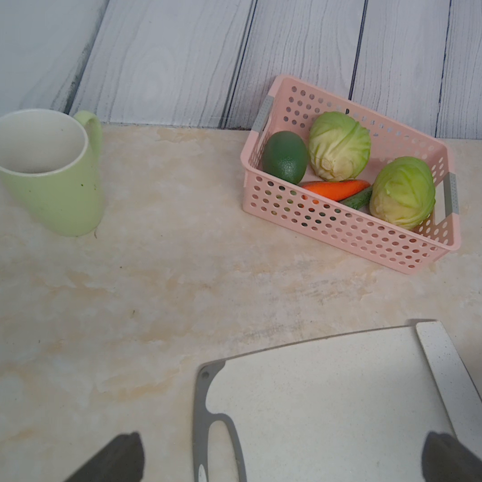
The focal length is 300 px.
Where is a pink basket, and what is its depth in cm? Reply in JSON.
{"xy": [400, 248], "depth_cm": 39.1}
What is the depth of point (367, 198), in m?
0.461
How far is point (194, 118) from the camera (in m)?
0.476
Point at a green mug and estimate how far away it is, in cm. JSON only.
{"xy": [40, 147], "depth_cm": 30.0}
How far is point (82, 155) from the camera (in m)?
0.274
